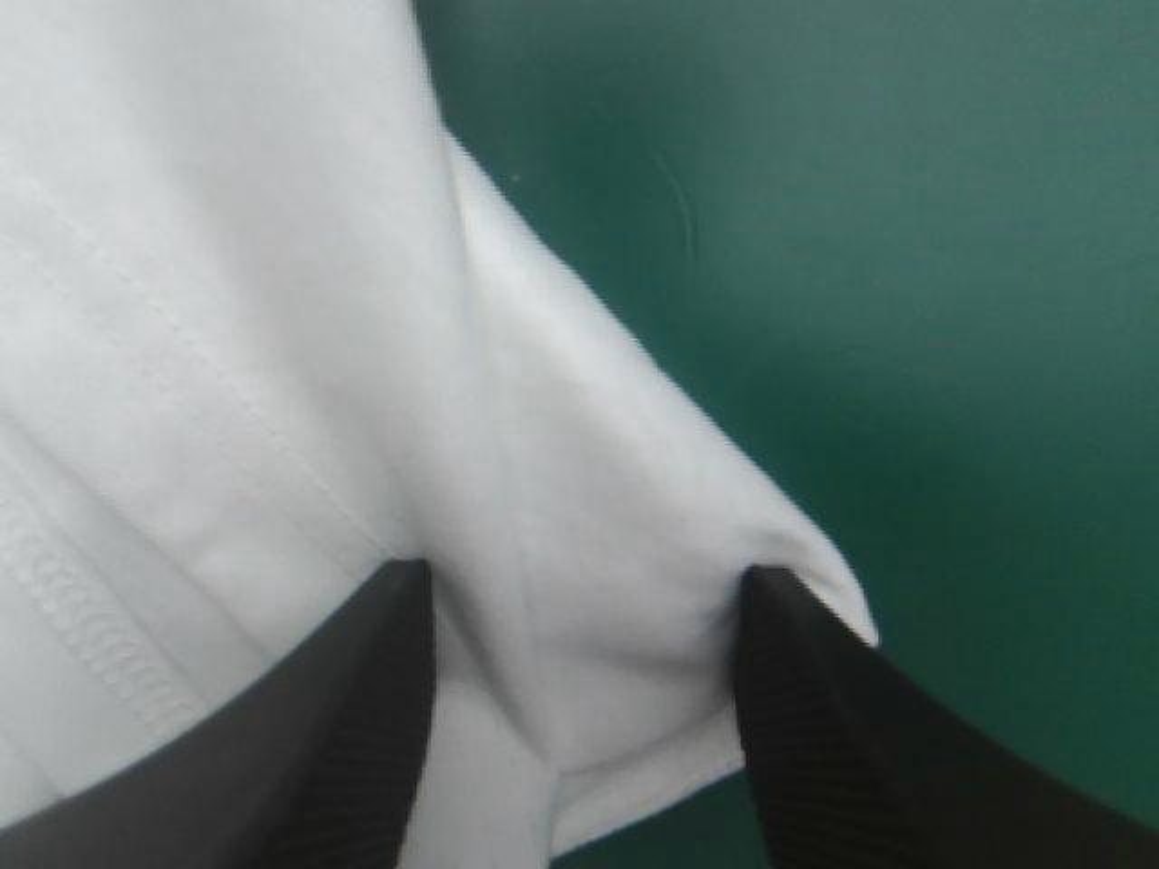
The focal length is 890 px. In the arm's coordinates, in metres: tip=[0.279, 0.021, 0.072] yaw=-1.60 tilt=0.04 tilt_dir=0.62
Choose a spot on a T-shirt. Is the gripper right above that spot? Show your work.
T-shirt: pixel (274, 272)
Where the gripper would land: (587, 627)
Error right in the image ≈ -0.037 m
Error up in the image ≈ 0.049 m
Image right, in the arm's axes = (cos(yaw), sin(yaw)) = (cos(-1.60), sin(-1.60)) = (-0.029, -1.000)
Image up, in the arm's axes = (-sin(yaw), cos(yaw)) = (1.000, -0.029)
Move = error right × image right + error up × image up = -0.037 × (-0.029, -1.000) + 0.049 × (1.000, -0.029) = (0.050, 0.036) m
New position = tip + move = (0.279, 0.021) + (0.050, 0.036) = (0.329, 0.057) m
Distance to move = √(0.050² + 0.036²) = 0.062 m
Lined up (within 0.02 m)? 0.062 ≥ 0.02, so no
